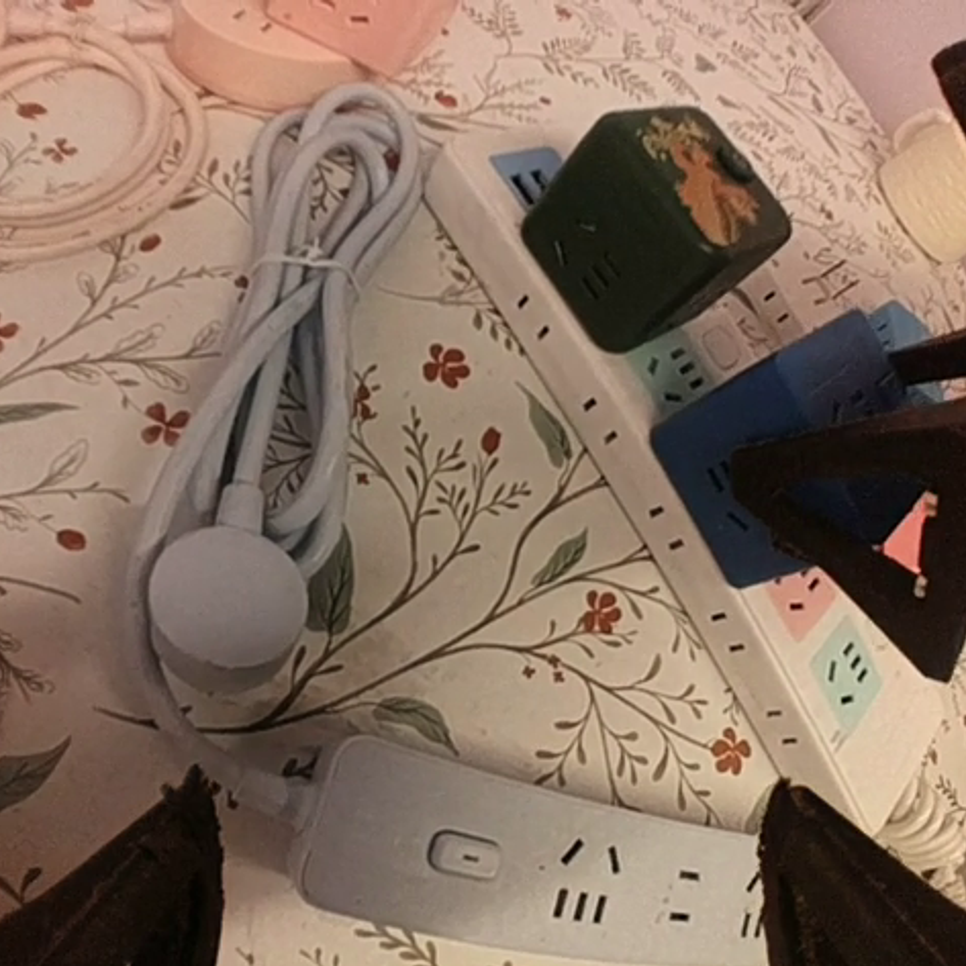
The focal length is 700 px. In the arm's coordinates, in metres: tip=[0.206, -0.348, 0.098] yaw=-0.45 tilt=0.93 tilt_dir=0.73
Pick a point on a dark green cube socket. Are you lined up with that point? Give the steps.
Dark green cube socket: pixel (656, 215)
Spot straight below the gripper: (367, 803)
Error right in the picture ≈ 0.056 m
Error up in the picture ≈ 0.150 m
Picture right, in the arm's axes = (cos(yaw), sin(yaw)) = (cos(-0.45), sin(-0.45)) = (0.900, -0.435)
Picture up, in the arm's axes = (-sin(yaw), cos(yaw)) = (0.435, 0.900)
Move = error right × picture right + error up × picture up = 0.056 × (0.900, -0.435) + 0.150 × (0.435, 0.900) = (0.116, 0.111) m
Target = tip + move = (0.206, -0.348) + (0.116, 0.111) = (0.322, -0.237) m
Distance to move = √(0.116² + 0.111²) = 0.161 m
Lined up (within 0.02 m)? 0.161 ≥ 0.02, so no
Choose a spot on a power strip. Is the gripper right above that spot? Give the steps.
Power strip: pixel (421, 842)
Spot straight below the gripper: (367, 803)
Error right in the picture ≈ 0.013 m
Error up in the picture ≈ -0.009 m
Picture right, in the arm's axes = (cos(yaw), sin(yaw)) = (cos(-0.45), sin(-0.45)) = (0.900, -0.435)
Picture up, in the arm's axes = (-sin(yaw), cos(yaw)) = (0.435, 0.900)
Move = error right × picture right + error up × picture up = 0.013 × (0.900, -0.435) + (-0.009) × (0.435, 0.900) = (0.008, -0.014) m
Target = tip + move = (0.206, -0.348) + (0.008, -0.014) = (0.214, -0.362) m
Distance to move = √(0.008² + (-0.014)²) = 0.016 m
Lined up (within 0.02 m)? 0.016 < 0.02, so yes
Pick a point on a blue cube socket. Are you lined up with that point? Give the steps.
Blue cube socket: pixel (830, 378)
Spot straight below the gripper: (367, 803)
Error right in the picture ≈ 0.103 m
Error up in the picture ≈ 0.104 m
Picture right, in the arm's axes = (cos(yaw), sin(yaw)) = (cos(-0.45), sin(-0.45)) = (0.900, -0.435)
Picture up, in the arm's axes = (-sin(yaw), cos(yaw)) = (0.435, 0.900)
Move = error right × picture right + error up × picture up = 0.103 × (0.900, -0.435) + 0.104 × (0.435, 0.900) = (0.138, 0.049) m
Target = tip + move = (0.206, -0.348) + (0.138, 0.049) = (0.344, -0.299) m
Distance to move = √(0.138² + 0.049²) = 0.146 m
Lined up (within 0.02 m)? 0.146 ≥ 0.02, so no
